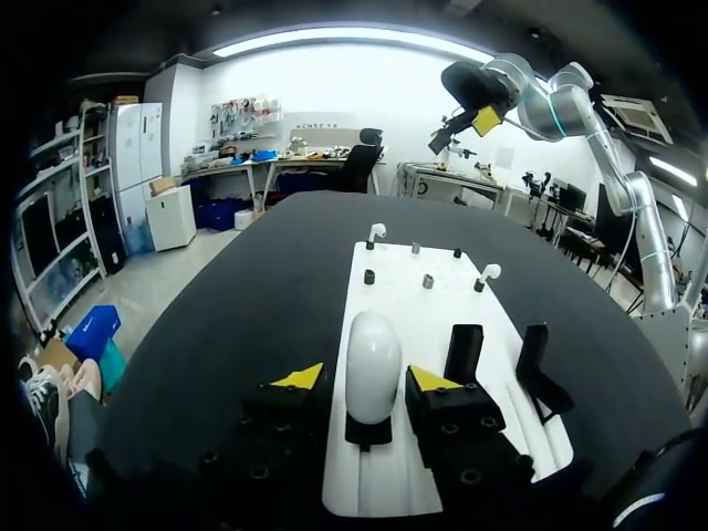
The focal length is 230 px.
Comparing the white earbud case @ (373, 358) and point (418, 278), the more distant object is point (418, 278).
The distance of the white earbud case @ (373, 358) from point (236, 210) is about 287 centimetres.
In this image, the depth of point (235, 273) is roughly 24 centimetres.
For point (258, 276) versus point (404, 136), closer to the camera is point (258, 276).
